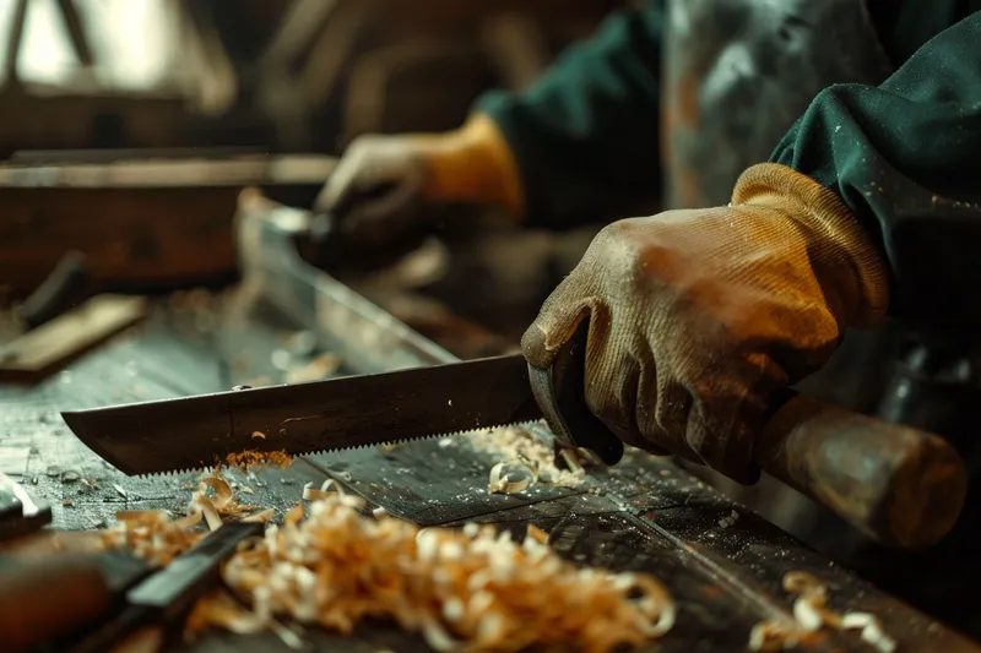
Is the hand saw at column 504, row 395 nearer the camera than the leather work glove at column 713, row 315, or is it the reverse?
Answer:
leather work glove
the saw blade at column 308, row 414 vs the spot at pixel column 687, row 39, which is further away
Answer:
spot at pixel column 687, row 39
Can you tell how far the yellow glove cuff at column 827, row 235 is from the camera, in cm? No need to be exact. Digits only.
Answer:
57
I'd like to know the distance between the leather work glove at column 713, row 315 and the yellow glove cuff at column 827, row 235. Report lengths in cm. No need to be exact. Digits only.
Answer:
8
